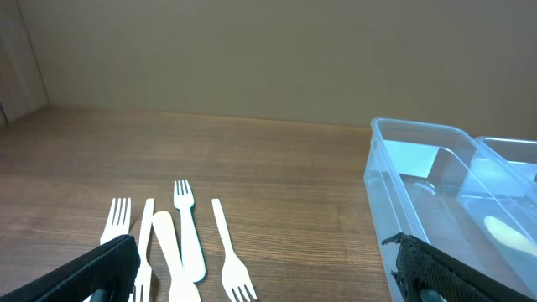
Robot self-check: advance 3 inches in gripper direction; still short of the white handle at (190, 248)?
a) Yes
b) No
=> a
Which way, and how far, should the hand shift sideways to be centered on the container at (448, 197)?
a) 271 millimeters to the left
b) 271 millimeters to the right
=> b
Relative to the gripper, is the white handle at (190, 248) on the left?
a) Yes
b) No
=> a
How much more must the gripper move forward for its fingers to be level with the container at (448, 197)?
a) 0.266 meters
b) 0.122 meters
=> a
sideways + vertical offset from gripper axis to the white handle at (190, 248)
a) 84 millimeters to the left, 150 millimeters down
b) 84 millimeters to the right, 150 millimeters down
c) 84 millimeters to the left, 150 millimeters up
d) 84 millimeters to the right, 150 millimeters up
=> a
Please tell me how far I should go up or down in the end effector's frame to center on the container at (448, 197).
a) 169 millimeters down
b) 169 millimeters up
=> a
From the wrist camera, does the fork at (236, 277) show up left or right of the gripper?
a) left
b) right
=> a
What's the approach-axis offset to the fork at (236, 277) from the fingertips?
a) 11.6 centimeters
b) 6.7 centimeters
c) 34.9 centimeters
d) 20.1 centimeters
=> a
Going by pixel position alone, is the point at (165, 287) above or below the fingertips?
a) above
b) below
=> b
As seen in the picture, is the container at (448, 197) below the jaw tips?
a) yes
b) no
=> b
